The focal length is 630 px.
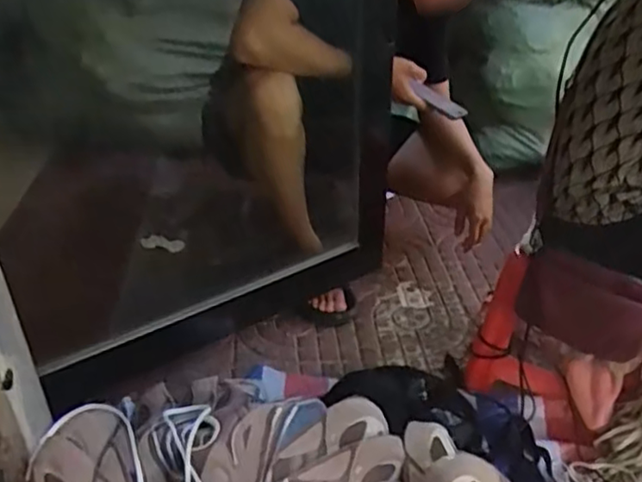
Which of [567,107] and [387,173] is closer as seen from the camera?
[567,107]

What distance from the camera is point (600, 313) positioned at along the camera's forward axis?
3.044 feet

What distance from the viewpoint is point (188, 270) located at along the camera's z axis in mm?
1623

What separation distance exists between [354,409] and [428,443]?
116 millimetres

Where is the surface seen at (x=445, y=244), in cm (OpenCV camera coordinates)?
(34.2, 1.0, 172.6)

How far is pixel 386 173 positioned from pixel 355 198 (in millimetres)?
128

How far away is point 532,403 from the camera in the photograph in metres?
1.062

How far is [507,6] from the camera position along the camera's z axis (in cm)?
207.8

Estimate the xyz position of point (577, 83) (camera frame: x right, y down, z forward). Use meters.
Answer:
(0.375, -0.230, 0.916)

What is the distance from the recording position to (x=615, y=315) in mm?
919

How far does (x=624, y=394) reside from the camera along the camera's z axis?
3.416ft

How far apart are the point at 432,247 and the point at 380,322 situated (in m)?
0.407

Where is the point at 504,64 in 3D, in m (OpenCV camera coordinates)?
(0.600, -0.575, 2.059)

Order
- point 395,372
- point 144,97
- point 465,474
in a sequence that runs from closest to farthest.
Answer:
point 465,474, point 395,372, point 144,97

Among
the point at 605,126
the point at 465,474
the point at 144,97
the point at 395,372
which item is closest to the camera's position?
the point at 465,474

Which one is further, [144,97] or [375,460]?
[144,97]

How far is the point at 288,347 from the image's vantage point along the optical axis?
50.33 inches

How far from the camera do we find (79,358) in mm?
1040

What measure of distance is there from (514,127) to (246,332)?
1.251 metres

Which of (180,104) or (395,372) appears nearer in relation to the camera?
(395,372)

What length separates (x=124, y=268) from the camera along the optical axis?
1691 mm

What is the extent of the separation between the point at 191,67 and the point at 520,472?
151.5cm

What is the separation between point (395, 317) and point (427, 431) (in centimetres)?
50.8
